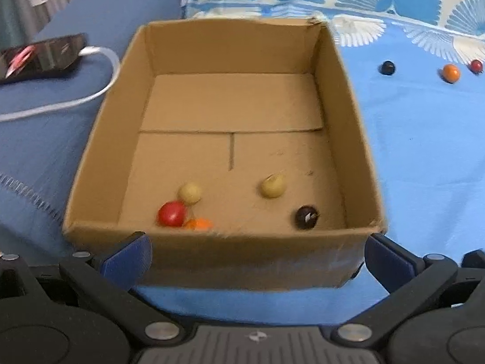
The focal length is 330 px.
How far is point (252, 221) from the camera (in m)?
0.370
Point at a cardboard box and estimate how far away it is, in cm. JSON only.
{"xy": [221, 105], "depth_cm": 48.7}
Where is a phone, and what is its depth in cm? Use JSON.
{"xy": [52, 57], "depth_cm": 33.0}
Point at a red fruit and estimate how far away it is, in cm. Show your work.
Location: (172, 215)
Opposite edges: (157, 213), (186, 213)
Size in the image = 186 - 157 = 29 px
Real size ≈ 3.2 cm
Depth = focal length × real size / size in the image = 330 × 3.2 / 29 = 36.4 cm
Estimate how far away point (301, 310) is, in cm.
33.3
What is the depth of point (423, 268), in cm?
9.1
